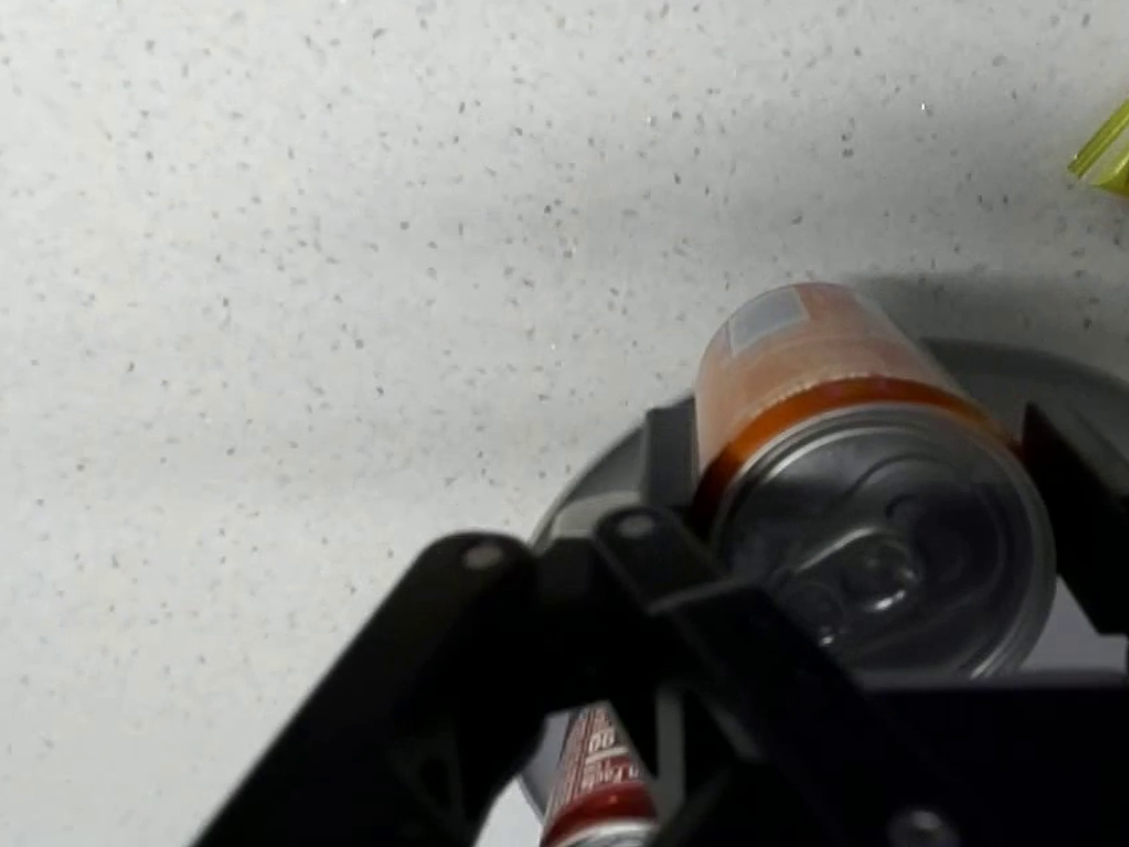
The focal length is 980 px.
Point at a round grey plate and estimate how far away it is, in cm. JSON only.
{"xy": [1013, 377], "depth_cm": 29.3}
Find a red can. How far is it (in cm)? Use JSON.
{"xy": [597, 802], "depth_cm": 24.0}
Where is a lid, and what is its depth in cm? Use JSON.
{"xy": [882, 515], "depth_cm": 15.2}
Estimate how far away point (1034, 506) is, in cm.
15.1
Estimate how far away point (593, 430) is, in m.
0.307
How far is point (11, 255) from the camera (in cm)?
29.2
